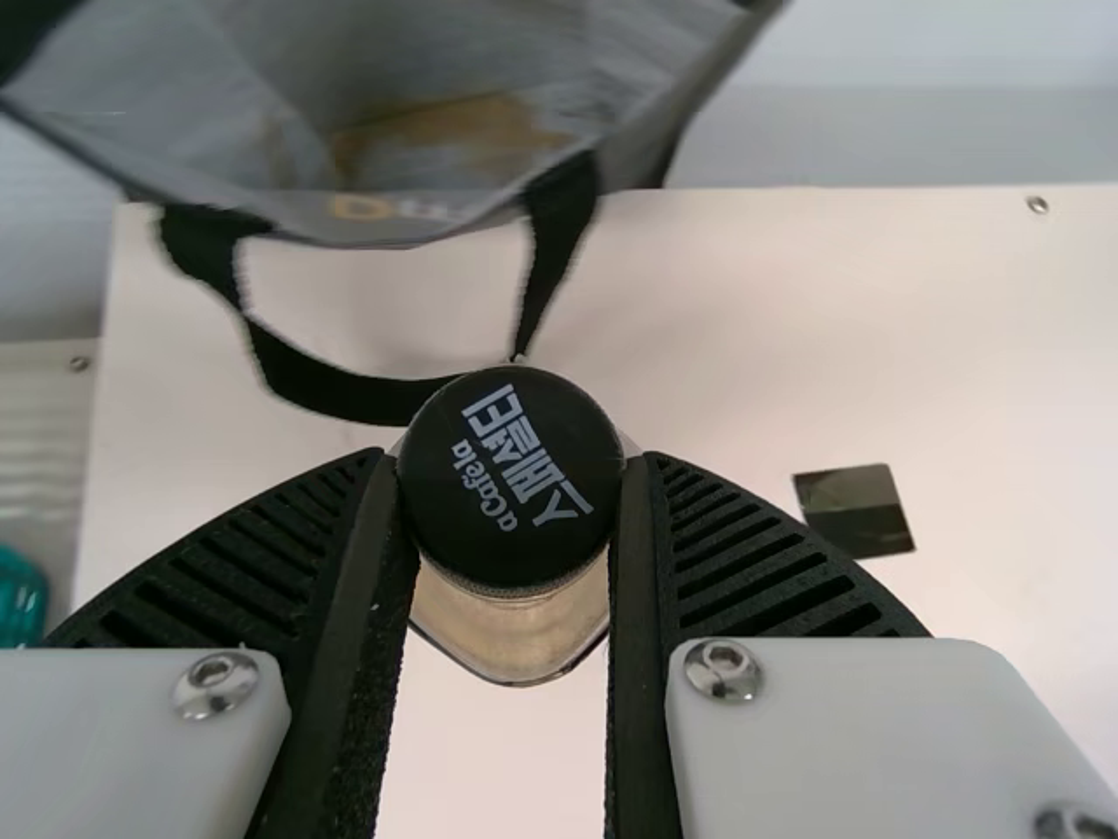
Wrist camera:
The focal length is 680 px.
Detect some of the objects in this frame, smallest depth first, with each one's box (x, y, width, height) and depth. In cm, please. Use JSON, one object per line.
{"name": "dark square tile", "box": [793, 463, 122, 96], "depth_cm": 37.8}
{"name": "teal plastic object", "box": [0, 545, 49, 103], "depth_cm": 42.3}

